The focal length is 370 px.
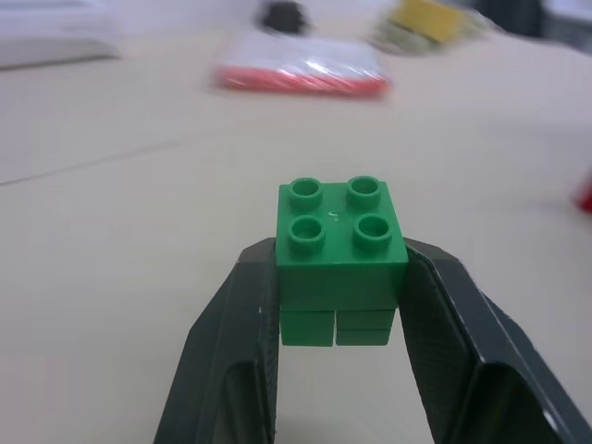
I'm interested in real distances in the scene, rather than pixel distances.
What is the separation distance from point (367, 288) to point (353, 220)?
16 millimetres

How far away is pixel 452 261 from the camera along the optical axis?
0.239 feet

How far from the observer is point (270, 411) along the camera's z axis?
0.06 m

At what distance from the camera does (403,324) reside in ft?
0.28

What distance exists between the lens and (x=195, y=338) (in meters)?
0.06

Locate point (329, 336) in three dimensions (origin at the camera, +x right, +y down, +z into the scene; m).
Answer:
(0.009, 0.031, 0.099)

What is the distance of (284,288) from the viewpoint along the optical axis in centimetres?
8.4

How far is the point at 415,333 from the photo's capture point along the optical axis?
0.08 meters

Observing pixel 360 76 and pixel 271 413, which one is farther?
pixel 360 76

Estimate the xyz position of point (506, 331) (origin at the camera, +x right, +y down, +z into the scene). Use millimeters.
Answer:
(35, 18, 59)

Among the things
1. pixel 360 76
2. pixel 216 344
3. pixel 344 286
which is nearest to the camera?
pixel 216 344

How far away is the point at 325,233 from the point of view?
80mm

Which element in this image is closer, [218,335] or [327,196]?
[218,335]

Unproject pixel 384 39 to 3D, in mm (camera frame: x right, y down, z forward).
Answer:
(148, -311, 609)

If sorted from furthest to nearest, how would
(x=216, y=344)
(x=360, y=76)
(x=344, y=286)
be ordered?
(x=360, y=76), (x=344, y=286), (x=216, y=344)

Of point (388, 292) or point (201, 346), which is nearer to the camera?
point (201, 346)

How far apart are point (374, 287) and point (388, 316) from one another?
0.045ft

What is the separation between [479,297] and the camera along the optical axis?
0.06m

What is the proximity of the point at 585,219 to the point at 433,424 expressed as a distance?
0.875ft

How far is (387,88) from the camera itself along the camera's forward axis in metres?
0.43

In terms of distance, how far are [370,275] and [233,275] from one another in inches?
1.18

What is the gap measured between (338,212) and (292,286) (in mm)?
21
